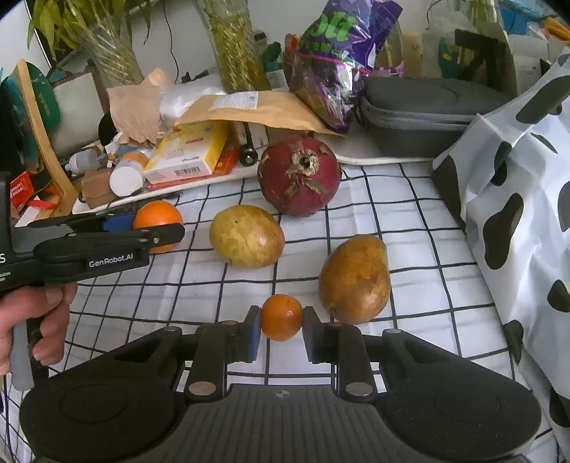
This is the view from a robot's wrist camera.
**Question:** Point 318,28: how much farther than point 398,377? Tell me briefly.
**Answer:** I'd say 16.9 cm.

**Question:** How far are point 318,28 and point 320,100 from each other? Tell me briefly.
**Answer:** About 9.7 cm.

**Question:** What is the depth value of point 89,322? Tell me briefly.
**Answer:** 23.2 cm.

